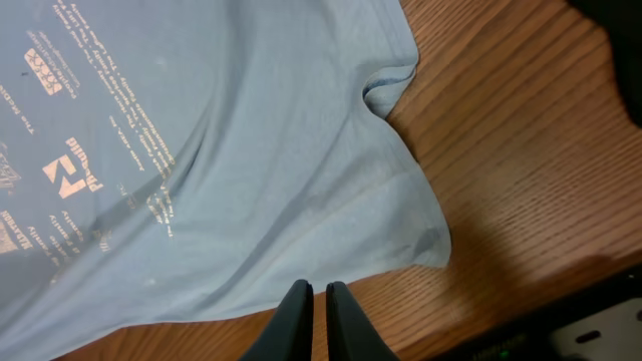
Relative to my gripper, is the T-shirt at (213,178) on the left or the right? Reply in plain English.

Measured against the claw, the T-shirt lies left.

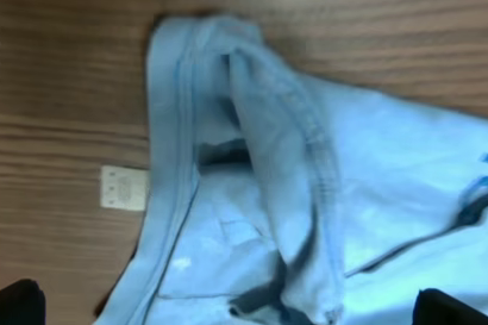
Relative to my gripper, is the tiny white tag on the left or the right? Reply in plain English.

Measured against the claw, the tiny white tag lies left.

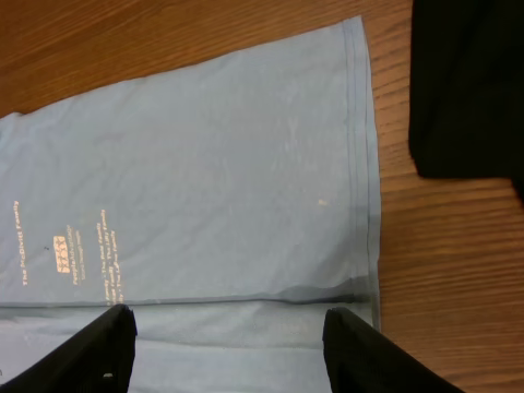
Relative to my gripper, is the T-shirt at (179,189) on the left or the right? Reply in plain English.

Measured against the claw, the T-shirt at (179,189) lies left.

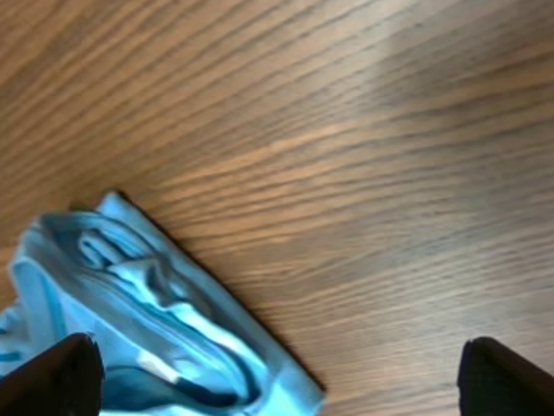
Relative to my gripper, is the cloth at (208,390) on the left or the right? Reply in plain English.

Measured against the claw, the cloth at (208,390) lies left.

